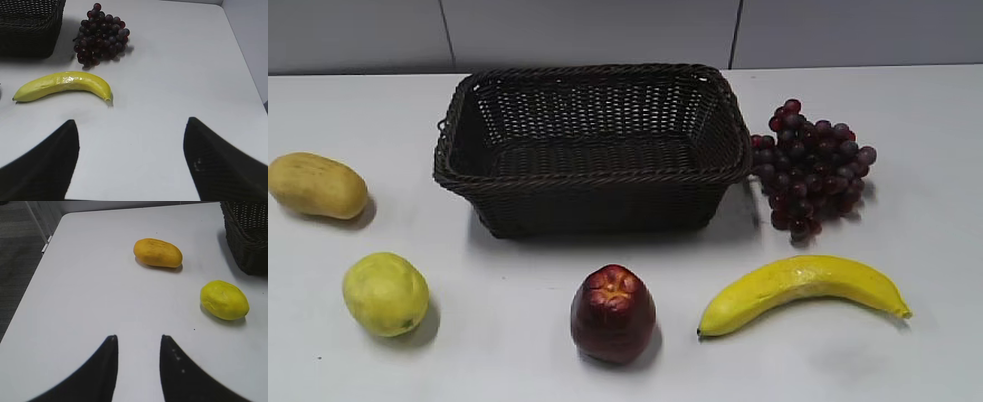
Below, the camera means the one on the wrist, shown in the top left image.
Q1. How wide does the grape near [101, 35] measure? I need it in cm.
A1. 11.4 centimetres

